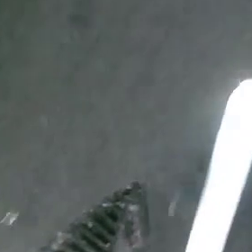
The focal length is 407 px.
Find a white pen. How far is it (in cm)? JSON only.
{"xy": [243, 119], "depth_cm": 14.3}
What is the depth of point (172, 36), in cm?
13.1
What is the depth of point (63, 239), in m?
0.102
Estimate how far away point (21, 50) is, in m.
0.132
